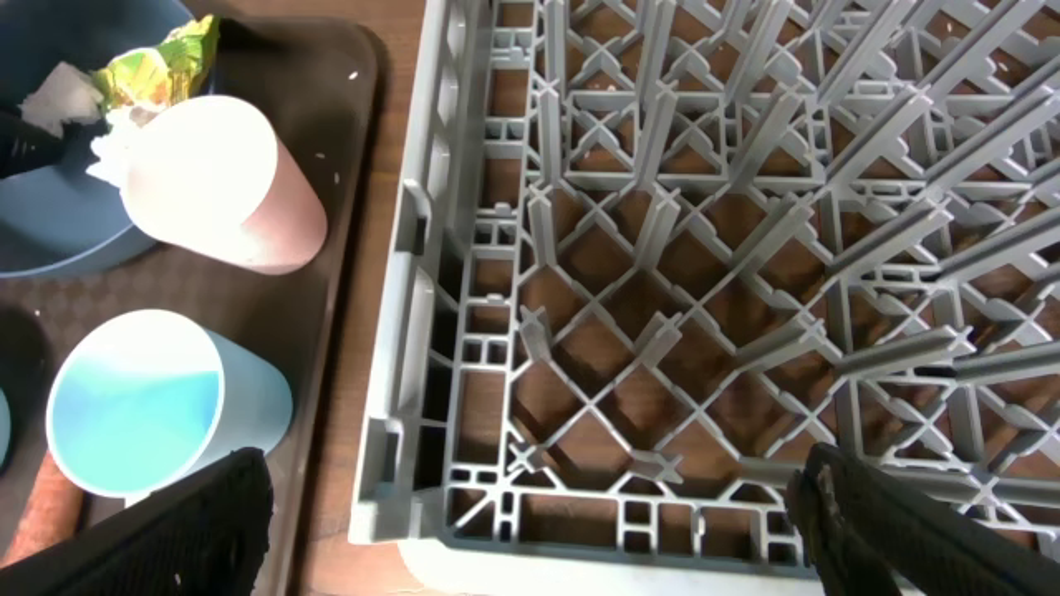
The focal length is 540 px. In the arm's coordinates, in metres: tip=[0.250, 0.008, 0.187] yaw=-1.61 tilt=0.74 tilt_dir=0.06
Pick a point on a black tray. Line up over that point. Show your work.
Black tray: pixel (289, 60)
Spot straight below the gripper: (556, 477)
Error right in the picture ≈ -0.182 m
Error up in the picture ≈ 0.269 m
Picture right, in the arm's axes = (cos(yaw), sin(yaw)) = (cos(-1.61), sin(-1.61)) = (-0.039, -0.999)
Picture up, in the arm's axes = (-sin(yaw), cos(yaw)) = (0.999, -0.039)
Move = error right · picture right + error up · picture up = -0.182 · (-0.039, -0.999) + 0.269 · (0.999, -0.039) = (0.276, 0.171) m
Target = tip + move = (0.250, 0.008) + (0.276, 0.171) = (0.526, 0.179) m
Distance to move = √(0.276² + 0.171²) = 0.325 m
Already lined up (within 0.02 m)? 0.325 ≥ 0.02, so no
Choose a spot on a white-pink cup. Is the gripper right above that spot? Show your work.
White-pink cup: pixel (219, 196)
Spot straight below the gripper: (556, 477)
Error right in the picture ≈ -0.167 m
Error up in the picture ≈ 0.134 m
Picture right, in the arm's axes = (cos(yaw), sin(yaw)) = (cos(-1.61), sin(-1.61)) = (-0.039, -0.999)
Picture up, in the arm's axes = (-sin(yaw), cos(yaw)) = (0.999, -0.039)
Move = error right · picture right + error up · picture up = -0.167 · (-0.039, -0.999) + 0.134 · (0.999, -0.039) = (0.140, 0.162) m
Target = tip + move = (0.250, 0.008) + (0.140, 0.162) = (0.390, 0.170) m
Distance to move = √(0.140² + 0.162²) = 0.214 m
Lined up (within 0.02 m)? 0.214 ≥ 0.02, so no
